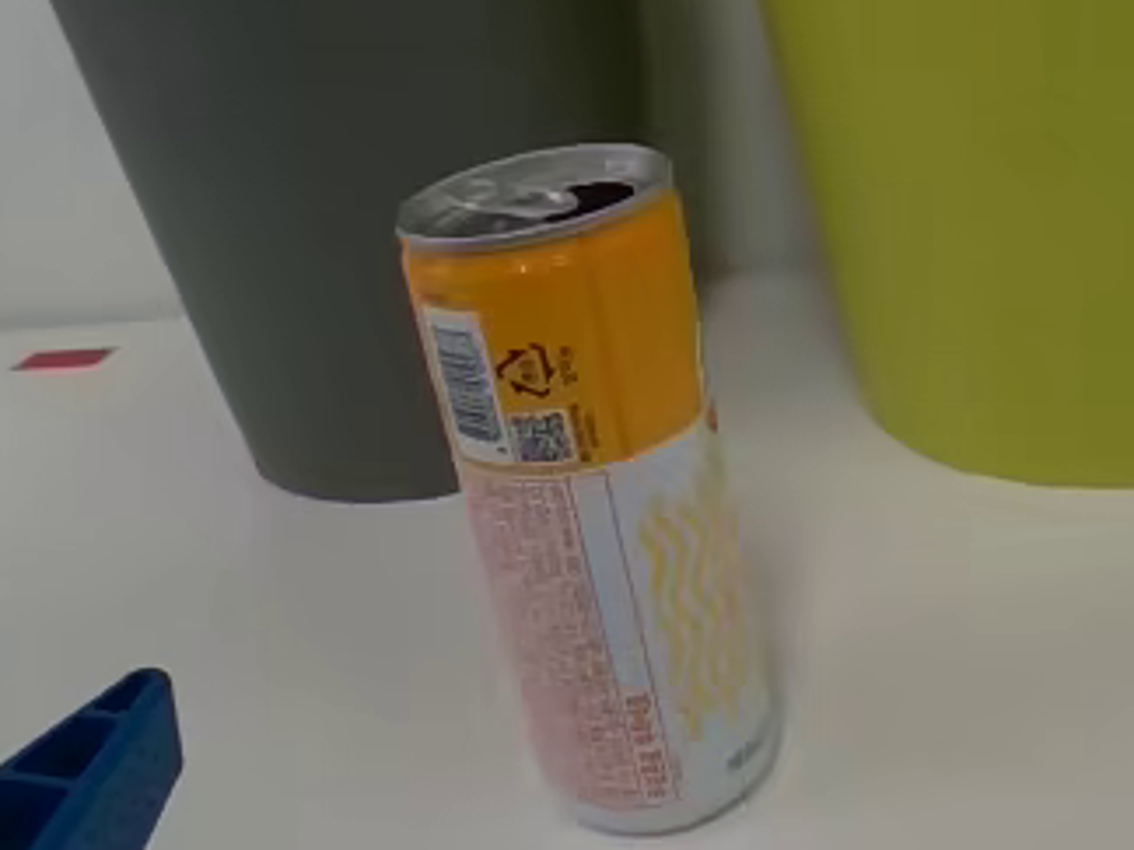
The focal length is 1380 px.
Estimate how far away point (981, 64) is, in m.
0.327
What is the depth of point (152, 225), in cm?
42.7
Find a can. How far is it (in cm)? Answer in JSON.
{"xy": [558, 330], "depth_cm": 23.6}
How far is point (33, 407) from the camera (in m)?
0.569
